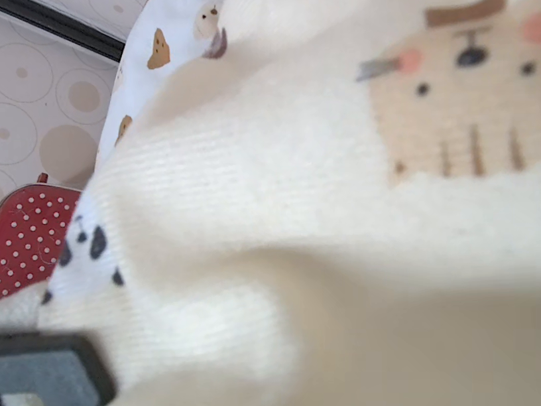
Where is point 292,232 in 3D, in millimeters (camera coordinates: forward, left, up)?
(75, -4, -5)

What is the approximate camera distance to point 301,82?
77 millimetres

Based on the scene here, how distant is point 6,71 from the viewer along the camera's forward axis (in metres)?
0.78

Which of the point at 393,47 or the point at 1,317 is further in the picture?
the point at 1,317

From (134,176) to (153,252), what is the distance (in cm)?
1.5

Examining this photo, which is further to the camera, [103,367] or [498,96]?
[103,367]

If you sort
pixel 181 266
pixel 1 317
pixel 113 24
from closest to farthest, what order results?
1. pixel 181 266
2. pixel 1 317
3. pixel 113 24

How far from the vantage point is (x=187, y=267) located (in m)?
0.08

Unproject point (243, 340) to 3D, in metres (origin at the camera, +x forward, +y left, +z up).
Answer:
(0.072, 0.004, -0.020)

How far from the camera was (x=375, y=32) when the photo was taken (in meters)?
0.07

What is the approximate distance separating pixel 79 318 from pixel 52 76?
850 mm

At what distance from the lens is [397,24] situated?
0.07 metres

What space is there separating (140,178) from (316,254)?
0.132 feet

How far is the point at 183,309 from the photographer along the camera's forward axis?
0.260 ft

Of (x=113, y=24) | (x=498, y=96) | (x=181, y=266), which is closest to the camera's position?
(x=498, y=96)

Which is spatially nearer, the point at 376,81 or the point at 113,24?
the point at 376,81

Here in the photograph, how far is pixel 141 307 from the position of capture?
0.09m

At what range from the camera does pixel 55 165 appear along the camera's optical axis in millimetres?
805

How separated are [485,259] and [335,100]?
3.2 cm

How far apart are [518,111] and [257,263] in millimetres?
43

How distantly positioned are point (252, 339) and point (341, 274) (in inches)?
0.67

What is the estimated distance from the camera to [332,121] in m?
0.07

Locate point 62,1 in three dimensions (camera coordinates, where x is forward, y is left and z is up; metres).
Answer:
(0.778, 0.373, 0.336)
